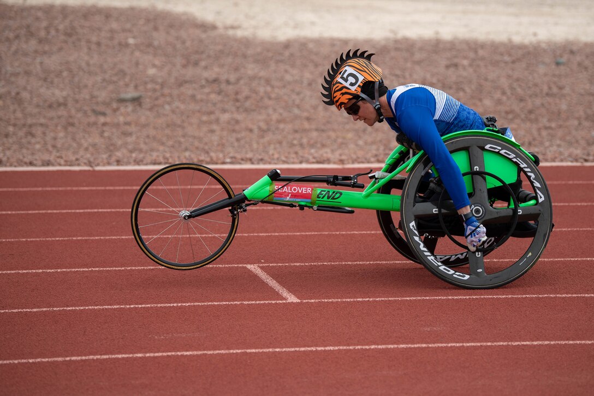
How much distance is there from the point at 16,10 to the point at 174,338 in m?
29.6

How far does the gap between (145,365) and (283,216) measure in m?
7.00

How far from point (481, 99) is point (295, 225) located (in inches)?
628

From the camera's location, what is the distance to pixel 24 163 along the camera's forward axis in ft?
65.0

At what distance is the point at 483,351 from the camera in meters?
7.55

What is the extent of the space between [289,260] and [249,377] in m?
4.15

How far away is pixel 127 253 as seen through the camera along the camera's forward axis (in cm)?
1158

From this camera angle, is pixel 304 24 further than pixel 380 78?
Yes

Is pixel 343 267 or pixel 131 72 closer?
pixel 343 267

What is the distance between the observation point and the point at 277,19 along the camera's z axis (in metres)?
39.8

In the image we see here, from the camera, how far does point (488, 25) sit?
1564 inches

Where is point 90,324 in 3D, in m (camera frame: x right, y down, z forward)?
(-1.29, 0.79, 8.44)

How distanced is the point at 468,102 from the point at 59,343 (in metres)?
21.4

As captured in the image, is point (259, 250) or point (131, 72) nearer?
point (259, 250)

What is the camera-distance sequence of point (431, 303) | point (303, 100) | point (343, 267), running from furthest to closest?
1. point (303, 100)
2. point (343, 267)
3. point (431, 303)

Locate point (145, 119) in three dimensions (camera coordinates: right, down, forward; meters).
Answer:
(-2.95, -1.53, 26.37)

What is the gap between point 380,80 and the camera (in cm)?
923

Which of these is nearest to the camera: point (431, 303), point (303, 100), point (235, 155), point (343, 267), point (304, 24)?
point (431, 303)

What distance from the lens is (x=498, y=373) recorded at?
7.05 metres

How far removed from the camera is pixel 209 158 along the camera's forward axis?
2081 cm

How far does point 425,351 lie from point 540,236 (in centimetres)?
208

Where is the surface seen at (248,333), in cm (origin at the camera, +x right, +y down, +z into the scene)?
(-29, 81, 809)

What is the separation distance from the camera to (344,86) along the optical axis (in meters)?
9.06
